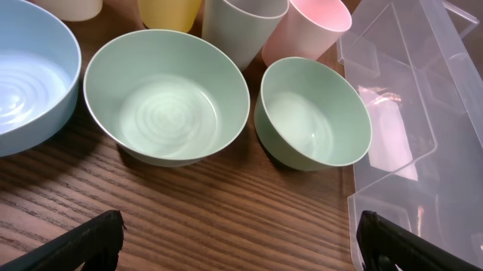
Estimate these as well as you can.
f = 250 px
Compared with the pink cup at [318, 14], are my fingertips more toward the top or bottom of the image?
Bottom
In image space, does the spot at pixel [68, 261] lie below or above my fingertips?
Below
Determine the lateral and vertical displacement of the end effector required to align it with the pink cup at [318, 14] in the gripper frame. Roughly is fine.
Right: 3 inches, up: 3 inches
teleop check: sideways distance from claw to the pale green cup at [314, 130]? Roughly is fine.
Right: 3 inches
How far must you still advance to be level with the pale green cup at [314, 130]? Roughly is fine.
7 inches
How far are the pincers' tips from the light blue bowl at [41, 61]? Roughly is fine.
9 inches
